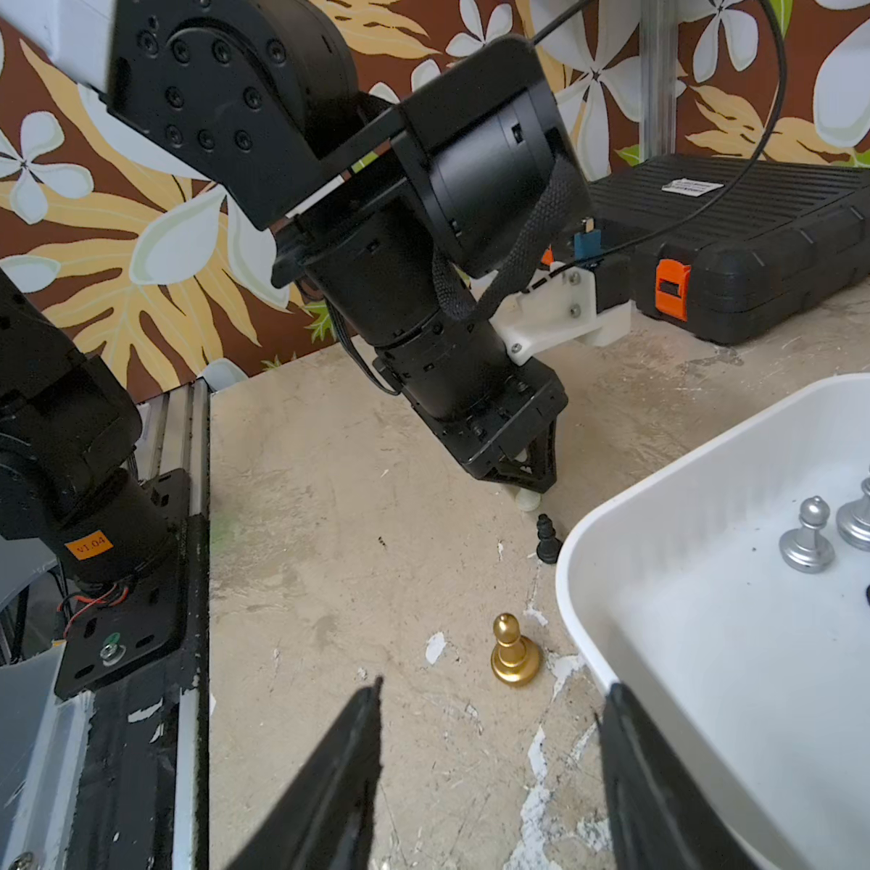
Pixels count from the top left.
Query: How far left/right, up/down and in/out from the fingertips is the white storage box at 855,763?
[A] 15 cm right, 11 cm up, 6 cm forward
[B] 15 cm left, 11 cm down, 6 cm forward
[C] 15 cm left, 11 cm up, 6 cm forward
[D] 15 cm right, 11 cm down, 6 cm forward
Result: D
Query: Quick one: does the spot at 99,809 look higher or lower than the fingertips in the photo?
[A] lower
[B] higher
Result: A
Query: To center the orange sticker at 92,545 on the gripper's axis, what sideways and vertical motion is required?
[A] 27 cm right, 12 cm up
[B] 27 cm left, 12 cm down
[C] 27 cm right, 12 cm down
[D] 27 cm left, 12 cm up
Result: B
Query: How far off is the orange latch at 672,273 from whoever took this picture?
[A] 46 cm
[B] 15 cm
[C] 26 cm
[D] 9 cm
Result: A
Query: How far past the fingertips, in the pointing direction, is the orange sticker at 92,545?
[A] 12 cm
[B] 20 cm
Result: B
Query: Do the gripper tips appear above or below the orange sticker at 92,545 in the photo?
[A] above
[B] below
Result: B
